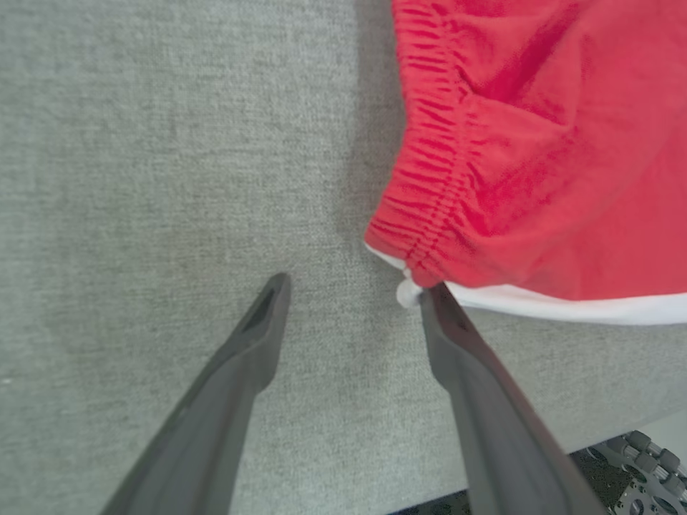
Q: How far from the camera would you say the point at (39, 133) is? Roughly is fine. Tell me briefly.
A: 8 centimeters, roughly.
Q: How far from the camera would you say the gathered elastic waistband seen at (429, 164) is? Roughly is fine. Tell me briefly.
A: 8 centimeters, roughly.
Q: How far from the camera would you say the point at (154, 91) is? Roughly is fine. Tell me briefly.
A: 8 centimeters, roughly.
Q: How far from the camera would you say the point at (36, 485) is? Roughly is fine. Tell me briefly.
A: 8 centimeters, roughly.
